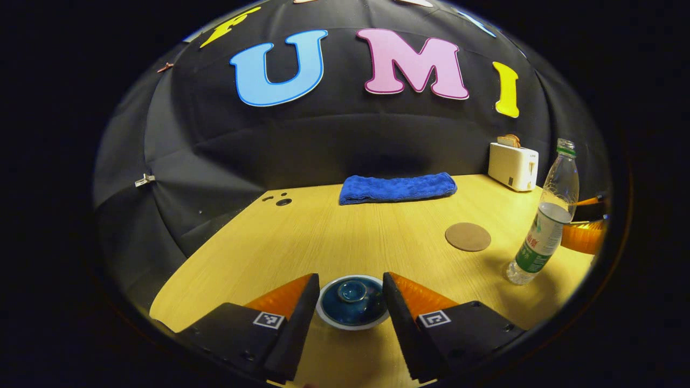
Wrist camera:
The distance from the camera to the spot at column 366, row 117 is 0.456 metres.
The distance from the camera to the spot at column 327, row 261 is 0.274 metres.
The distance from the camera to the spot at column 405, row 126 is 0.462 metres.
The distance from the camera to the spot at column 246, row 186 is 0.631 metres.
